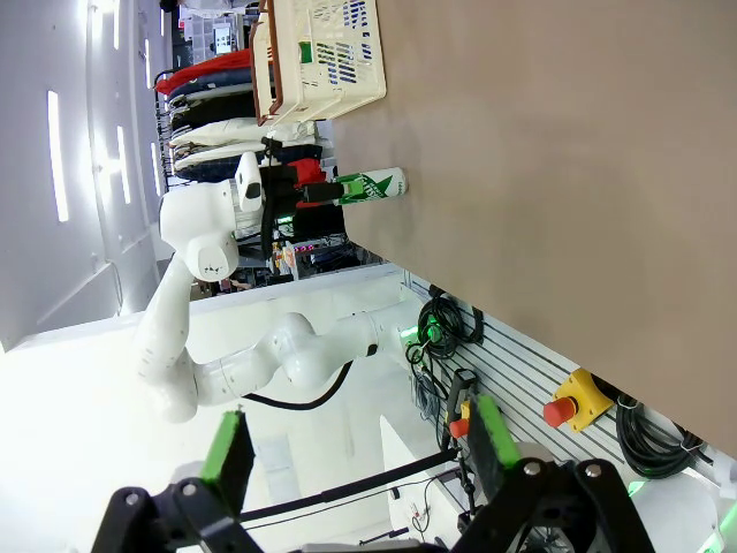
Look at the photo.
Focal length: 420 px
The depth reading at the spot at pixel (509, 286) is 51 centimetres.
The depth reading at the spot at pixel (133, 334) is 177 centimetres.
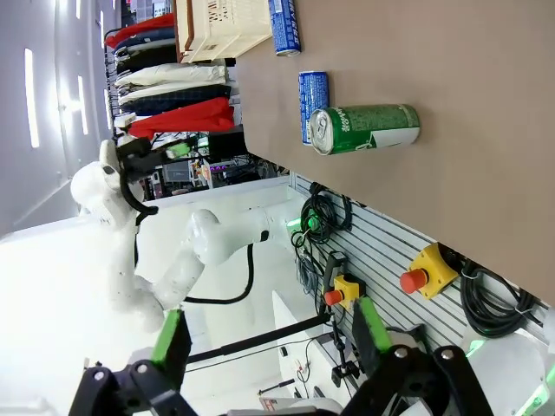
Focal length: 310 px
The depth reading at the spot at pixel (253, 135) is 99 centimetres.
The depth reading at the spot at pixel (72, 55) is 400 centimetres.
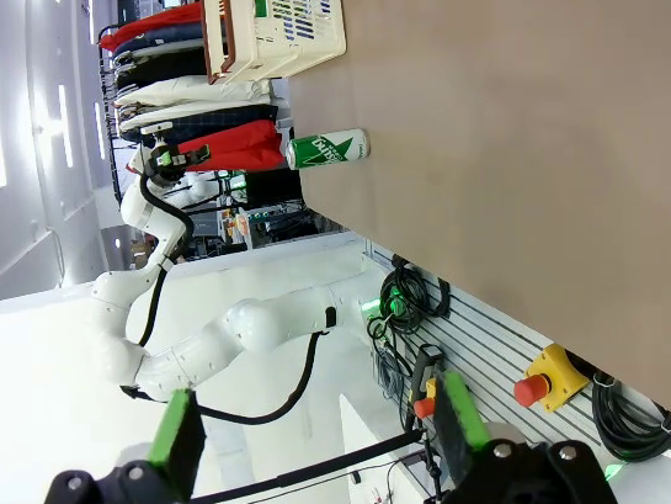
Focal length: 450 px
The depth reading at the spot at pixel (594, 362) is 36 centimetres.
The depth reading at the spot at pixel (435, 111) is 54 centimetres.
